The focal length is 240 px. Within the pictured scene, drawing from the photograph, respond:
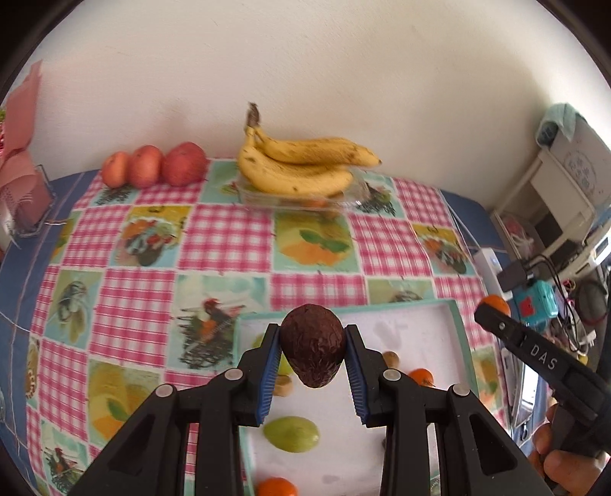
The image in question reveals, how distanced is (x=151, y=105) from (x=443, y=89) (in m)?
0.541

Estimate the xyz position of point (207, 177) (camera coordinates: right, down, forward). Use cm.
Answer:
(-18.4, -16.4, 37.0)

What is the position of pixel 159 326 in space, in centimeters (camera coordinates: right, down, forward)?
(-17.8, 6.8, 23.2)

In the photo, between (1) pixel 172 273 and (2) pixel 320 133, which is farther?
(2) pixel 320 133

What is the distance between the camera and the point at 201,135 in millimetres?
355

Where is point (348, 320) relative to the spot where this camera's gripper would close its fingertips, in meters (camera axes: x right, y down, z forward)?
(0.048, 0.029, 0.149)

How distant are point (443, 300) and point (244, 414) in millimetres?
308

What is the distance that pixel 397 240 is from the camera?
0.361m

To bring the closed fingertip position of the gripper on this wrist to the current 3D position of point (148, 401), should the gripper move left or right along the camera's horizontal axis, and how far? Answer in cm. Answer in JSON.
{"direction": "left", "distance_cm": 5.4}

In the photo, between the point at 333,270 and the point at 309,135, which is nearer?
the point at 333,270

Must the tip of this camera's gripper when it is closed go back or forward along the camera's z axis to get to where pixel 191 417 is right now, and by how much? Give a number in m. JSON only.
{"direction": "back", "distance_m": 0.068}

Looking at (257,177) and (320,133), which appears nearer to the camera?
(257,177)

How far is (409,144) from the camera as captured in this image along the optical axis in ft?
1.312

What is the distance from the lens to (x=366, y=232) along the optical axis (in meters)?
0.358

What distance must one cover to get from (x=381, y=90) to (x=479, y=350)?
469 millimetres

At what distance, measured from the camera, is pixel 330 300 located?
0.944 ft

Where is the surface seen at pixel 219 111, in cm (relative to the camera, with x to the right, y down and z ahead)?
(-15.8, -27.6, 32.3)

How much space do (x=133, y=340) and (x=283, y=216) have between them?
0.898 ft

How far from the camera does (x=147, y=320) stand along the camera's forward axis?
23.0cm

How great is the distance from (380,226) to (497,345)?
1.013 ft

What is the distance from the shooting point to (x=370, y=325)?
281mm

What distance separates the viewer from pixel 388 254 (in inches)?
13.31

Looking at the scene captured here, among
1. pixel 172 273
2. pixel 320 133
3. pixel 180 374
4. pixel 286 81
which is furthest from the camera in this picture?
pixel 320 133

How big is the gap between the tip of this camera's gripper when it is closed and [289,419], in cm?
12.3

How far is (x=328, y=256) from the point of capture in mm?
318

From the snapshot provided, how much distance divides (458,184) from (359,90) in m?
0.354

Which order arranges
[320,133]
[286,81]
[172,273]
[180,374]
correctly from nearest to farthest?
[180,374]
[172,273]
[286,81]
[320,133]
